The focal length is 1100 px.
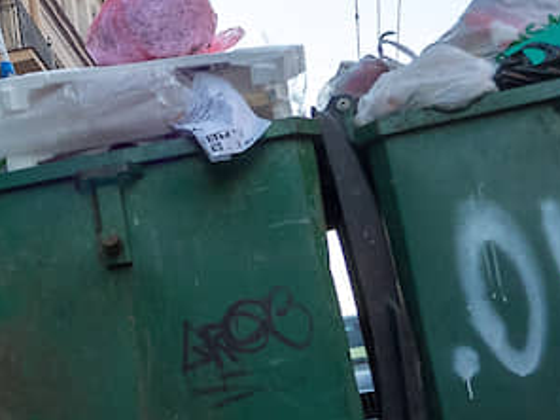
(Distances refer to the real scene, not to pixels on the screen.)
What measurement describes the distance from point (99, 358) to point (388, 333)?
0.86 m

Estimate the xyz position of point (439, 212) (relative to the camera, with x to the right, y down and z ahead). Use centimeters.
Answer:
(47, 1, 340)

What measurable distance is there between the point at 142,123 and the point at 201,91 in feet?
0.69

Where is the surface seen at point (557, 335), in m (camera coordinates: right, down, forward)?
(0.79, 0.37, 3.30)

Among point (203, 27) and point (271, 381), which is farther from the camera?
point (203, 27)

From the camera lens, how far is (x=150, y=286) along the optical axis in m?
3.23

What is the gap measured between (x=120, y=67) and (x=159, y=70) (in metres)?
0.14

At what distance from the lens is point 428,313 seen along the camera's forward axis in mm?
3323

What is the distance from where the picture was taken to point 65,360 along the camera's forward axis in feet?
10.4

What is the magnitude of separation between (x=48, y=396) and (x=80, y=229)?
0.51 meters

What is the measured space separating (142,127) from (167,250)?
409 mm

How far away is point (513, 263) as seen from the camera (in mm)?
3354

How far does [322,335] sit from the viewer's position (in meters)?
3.16

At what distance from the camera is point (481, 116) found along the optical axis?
3437 millimetres

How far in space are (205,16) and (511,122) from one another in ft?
3.45

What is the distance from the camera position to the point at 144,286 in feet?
10.6

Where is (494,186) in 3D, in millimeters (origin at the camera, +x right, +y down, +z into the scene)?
(627, -63, 3408)

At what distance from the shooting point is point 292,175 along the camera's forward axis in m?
3.28

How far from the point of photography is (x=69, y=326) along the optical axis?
3202 mm
